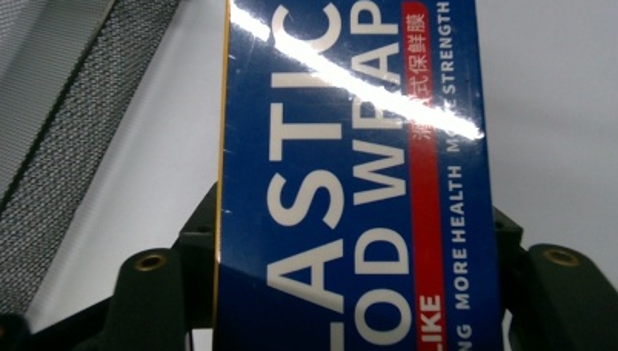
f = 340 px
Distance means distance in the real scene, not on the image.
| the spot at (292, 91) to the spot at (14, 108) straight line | 33.7 cm |
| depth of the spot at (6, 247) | 19.7 cm |
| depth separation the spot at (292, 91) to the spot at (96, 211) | 18.0 cm |
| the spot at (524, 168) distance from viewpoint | 19.2 cm |
